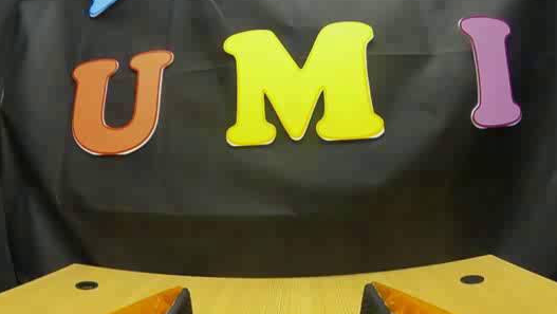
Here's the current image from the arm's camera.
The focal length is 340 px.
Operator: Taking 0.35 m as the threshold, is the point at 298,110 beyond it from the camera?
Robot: Yep.
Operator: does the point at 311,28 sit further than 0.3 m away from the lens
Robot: Yep.
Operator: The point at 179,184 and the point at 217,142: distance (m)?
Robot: They're about 0.134 m apart.
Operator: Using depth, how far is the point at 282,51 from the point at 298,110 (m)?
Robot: Estimated: 0.155 m.
